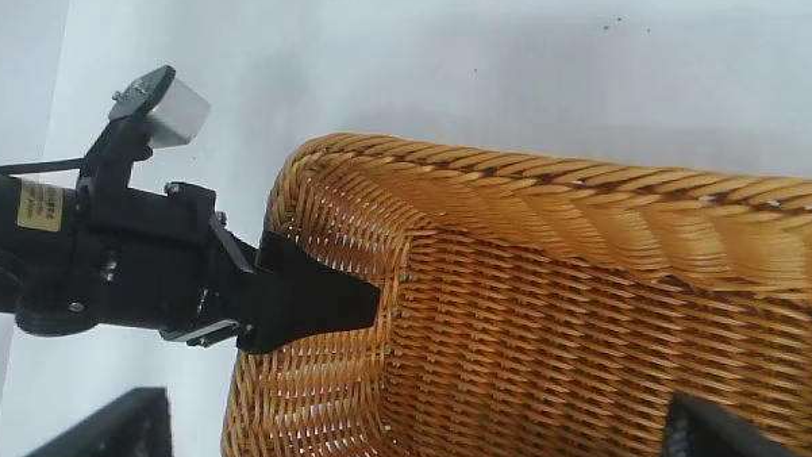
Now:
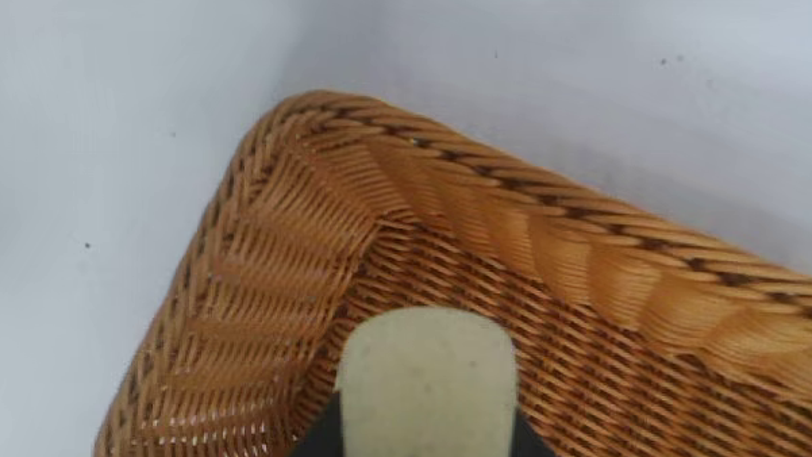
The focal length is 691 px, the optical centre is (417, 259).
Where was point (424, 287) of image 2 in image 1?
[452, 277]
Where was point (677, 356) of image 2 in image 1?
[660, 280]
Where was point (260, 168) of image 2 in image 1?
[284, 208]
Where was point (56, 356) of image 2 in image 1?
[227, 399]
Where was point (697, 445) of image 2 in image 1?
[697, 358]
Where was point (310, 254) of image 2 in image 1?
[357, 274]
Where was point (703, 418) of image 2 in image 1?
[697, 332]
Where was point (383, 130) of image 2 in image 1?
[353, 159]
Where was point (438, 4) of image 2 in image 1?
[429, 50]
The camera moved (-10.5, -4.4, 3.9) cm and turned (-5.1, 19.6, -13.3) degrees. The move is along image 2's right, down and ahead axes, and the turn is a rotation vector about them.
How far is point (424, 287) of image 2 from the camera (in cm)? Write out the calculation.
Match in image 1: (452, 277)
Lens distortion: small
With the camera's turn undone = (452, 277) rotated by (5.1, -19.6, 13.3) degrees = (214, 194)
Disparity in x = 214 - 424 = -210 px
Pixels from centre = 214 - 417 = -203 px
Depth = (focal length * move right - pixels from centre * move ahead) / disparity = (691 * (-10.5) - (-203) * 3.9) / (-210) = (-7255.5 - (-791.7)) / (-210) = -6463.8 / (-210) = 30.8 cm
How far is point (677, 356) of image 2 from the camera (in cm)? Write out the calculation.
Match in image 1: (660, 280)
Lens distortion: small
With the camera's turn undone = (660, 280) rotated by (5.1, -19.6, 13.3) degrees = (412, 245)
Disparity in x = 412 - 677 = -265 px
Pixels from centre = 412 - 417 = -5 px
Depth = (focal length * move right - pixels from centre * move ahead) / disparity = (691 * (-10.5) - (-5) * 3.9) / (-265) = (-7255.5 - (-19.5)) / (-265) = -7236 / (-265) = 27.3 cm
